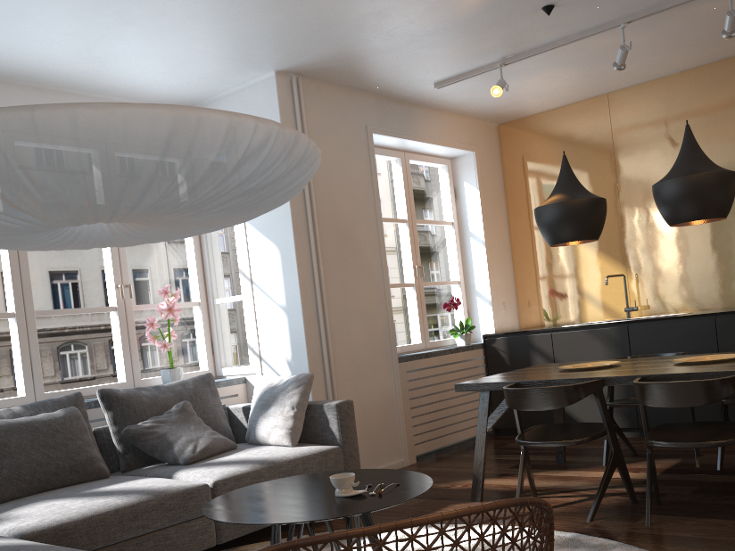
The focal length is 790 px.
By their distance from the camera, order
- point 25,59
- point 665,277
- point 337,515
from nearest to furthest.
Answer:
point 337,515, point 25,59, point 665,277

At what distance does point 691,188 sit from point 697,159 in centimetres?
20

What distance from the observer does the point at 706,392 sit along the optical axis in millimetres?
3383

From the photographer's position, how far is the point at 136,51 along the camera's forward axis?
465 cm

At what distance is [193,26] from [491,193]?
3.57m

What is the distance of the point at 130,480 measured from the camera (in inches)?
151

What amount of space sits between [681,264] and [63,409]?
4.80 metres

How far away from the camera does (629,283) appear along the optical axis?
6681 millimetres

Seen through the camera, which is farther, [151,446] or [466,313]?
[466,313]

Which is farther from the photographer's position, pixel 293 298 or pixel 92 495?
pixel 293 298

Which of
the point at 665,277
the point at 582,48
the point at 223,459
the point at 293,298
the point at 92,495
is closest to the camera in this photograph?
the point at 92,495

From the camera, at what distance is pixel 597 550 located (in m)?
3.27

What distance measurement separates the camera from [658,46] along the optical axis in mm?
5721

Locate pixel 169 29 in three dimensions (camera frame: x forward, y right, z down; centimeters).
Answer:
(441, -108, -133)

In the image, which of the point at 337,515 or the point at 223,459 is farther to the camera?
the point at 223,459

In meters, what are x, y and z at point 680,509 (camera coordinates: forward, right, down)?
(3.80, 1.53, 1.14)

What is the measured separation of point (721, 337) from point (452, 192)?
8.66 feet

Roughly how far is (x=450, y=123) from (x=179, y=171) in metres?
5.02

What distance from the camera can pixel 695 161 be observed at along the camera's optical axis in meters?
4.13

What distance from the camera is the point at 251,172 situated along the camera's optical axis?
222 centimetres

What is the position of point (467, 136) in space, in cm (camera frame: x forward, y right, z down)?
(703, 88, -120)

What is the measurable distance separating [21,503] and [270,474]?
118 centimetres

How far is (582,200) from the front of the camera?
4465 mm
